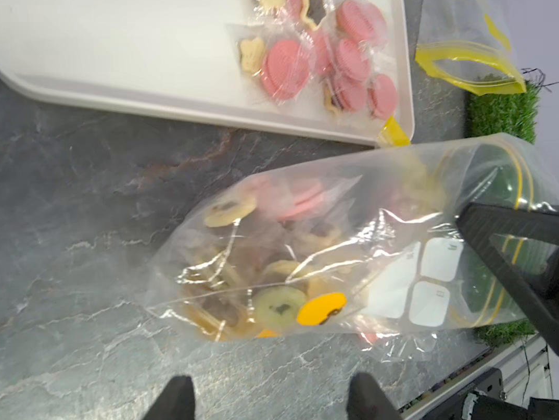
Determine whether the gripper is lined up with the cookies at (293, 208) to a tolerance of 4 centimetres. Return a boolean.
true
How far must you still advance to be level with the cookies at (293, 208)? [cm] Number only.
8.9
